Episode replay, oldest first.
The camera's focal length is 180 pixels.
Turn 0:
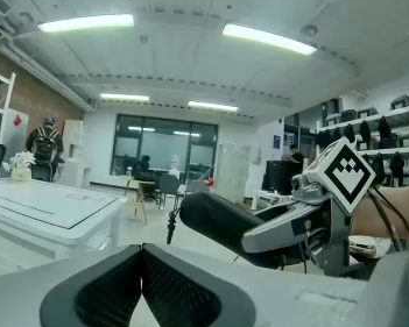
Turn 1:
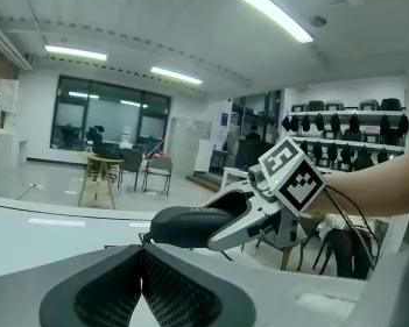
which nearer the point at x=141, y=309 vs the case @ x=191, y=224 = The point at x=141, y=309
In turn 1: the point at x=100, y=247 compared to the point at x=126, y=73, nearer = The point at x=100, y=247
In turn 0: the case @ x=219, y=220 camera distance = 0.22 metres
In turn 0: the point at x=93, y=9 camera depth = 1.47 metres
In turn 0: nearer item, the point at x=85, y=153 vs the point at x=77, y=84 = The point at x=77, y=84
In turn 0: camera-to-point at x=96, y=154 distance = 4.23 metres
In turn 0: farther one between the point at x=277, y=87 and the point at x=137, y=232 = The point at x=277, y=87
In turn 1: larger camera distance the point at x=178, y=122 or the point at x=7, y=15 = The point at x=178, y=122
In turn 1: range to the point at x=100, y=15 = 1.89 metres
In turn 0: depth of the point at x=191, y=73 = 3.46 metres
